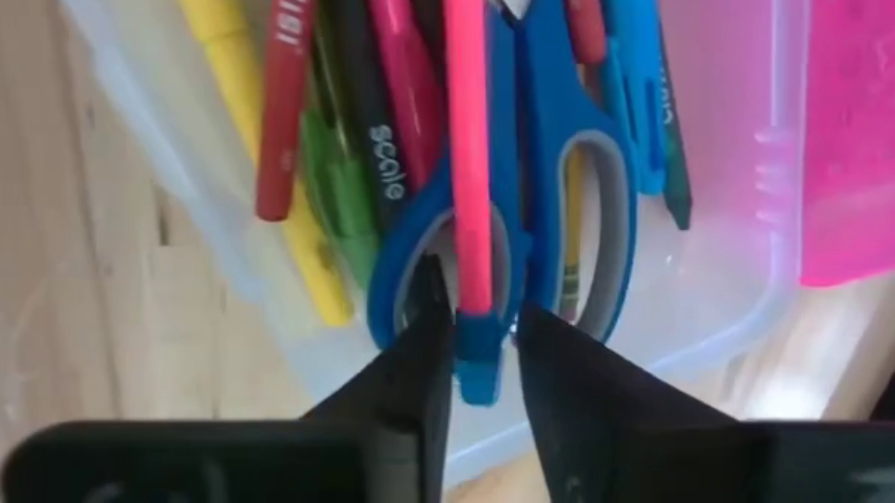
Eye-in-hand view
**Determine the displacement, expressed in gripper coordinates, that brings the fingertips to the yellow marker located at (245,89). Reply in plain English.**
Using the gripper's own axes, the move from the fingertips to the yellow marker located at (245,89) is 53mm left, 49mm up and 15mm forward.

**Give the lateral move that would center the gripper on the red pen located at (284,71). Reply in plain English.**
Roughly 42mm left for the red pen located at (284,71).

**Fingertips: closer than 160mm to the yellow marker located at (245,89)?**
Yes.

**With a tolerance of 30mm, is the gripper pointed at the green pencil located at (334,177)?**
No.

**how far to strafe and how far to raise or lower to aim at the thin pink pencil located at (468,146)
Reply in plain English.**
Adjust 5mm left and 40mm up.

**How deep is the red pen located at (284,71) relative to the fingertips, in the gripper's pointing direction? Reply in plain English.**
7mm forward.

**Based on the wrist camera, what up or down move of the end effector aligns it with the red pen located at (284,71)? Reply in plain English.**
Around 53mm up, I think.

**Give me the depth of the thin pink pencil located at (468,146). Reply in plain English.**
I'd estimate 91mm.

